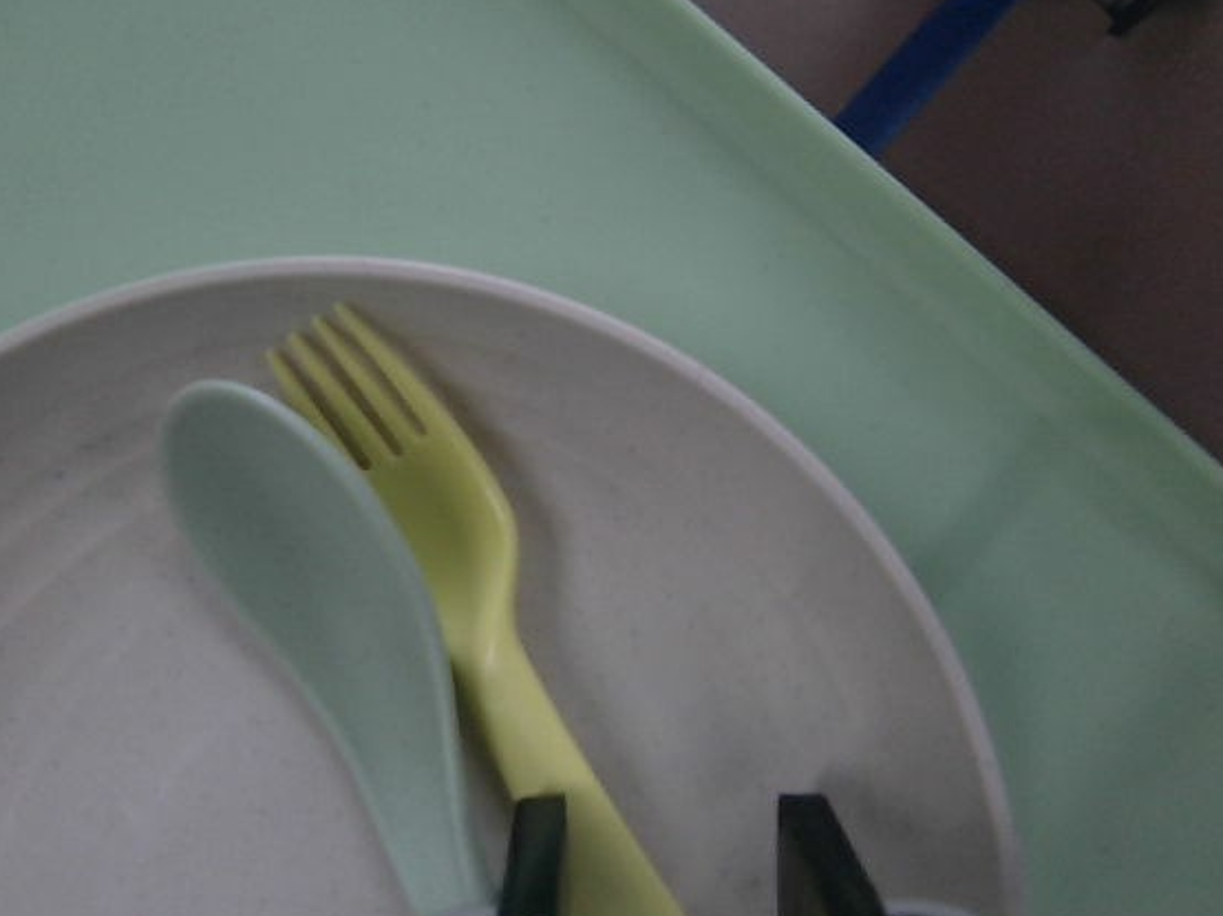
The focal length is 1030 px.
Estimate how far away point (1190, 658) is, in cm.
18.6
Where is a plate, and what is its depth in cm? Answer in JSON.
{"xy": [129, 819], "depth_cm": 17.3}
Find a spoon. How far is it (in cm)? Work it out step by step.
Location: (279, 515)
Endpoints: (200, 382), (469, 823)
Size in the image = sqrt((469 - 200)**2 + (823 - 382)**2) = 517 px
True size ~ 8.5 cm
Distance = focal length * true size / size in the image = 1030 * 8.5 / 517 = 16.9 cm
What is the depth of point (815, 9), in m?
0.194
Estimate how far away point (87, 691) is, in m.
0.173
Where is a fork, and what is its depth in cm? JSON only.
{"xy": [343, 378], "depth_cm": 17.3}
